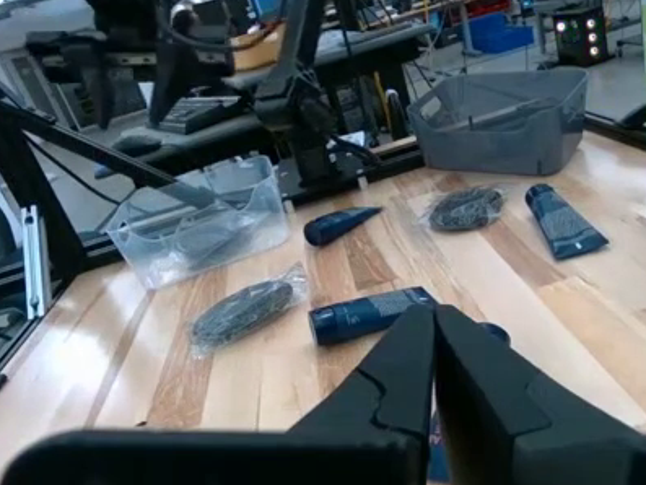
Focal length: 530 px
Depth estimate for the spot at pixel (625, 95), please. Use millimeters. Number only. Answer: 3243
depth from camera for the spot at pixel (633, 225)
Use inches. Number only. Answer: 17.3
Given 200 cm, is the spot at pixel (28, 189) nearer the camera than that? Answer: yes
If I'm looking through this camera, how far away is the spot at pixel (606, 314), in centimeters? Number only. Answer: 35.0
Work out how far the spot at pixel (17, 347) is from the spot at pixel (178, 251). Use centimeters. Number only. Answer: 19.4
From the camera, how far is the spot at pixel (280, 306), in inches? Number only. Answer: 20.0
